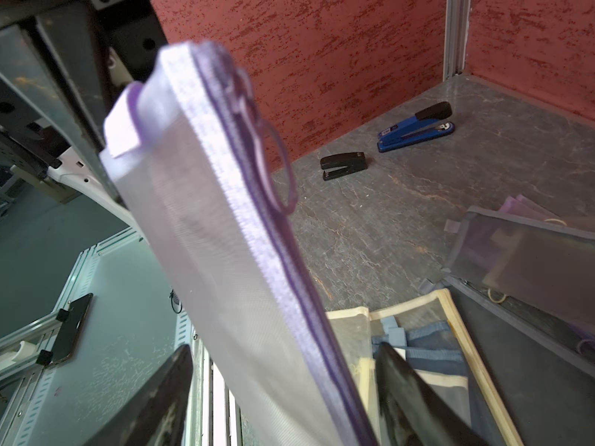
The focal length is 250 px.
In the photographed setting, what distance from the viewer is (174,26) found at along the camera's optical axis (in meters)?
0.51

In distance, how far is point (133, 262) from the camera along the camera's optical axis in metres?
0.69

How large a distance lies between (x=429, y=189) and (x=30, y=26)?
54.9cm

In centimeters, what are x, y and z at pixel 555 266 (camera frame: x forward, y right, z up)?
(33.8, 31.9, -5.0)

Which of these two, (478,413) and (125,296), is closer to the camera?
(478,413)

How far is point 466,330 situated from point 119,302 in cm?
72.7

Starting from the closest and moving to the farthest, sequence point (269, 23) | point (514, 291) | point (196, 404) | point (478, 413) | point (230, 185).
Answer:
point (230, 185)
point (478, 413)
point (514, 291)
point (196, 404)
point (269, 23)

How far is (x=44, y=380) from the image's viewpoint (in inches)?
21.07

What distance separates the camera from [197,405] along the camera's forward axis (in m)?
0.40

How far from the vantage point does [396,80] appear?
720 mm

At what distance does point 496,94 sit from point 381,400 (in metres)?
0.74

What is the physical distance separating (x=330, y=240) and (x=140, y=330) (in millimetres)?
454

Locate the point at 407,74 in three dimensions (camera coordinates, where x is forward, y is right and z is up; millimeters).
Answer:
(718, 303, 387)

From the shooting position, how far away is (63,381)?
51.5cm

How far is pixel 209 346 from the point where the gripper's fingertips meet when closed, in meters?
0.05

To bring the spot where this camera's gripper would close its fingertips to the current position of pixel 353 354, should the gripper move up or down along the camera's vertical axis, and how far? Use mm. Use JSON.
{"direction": "down", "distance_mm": 120}

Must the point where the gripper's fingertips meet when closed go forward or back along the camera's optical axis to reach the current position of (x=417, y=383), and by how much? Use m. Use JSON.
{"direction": "back", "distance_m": 0.025}

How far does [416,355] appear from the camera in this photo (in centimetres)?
32.5

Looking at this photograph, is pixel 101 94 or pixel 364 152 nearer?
pixel 101 94

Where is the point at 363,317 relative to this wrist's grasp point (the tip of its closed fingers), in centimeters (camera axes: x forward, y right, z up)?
(27.4, 10.0, -7.7)

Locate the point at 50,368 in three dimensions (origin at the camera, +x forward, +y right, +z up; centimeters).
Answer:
(54.9, -58.6, -32.1)

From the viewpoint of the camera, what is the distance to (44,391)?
51.5 cm

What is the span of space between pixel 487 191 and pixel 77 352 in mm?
917

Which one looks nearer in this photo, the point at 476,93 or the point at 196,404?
the point at 196,404

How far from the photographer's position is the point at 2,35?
90 millimetres

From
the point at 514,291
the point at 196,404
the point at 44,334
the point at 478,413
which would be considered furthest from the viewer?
the point at 44,334

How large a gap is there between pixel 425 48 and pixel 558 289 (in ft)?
2.05
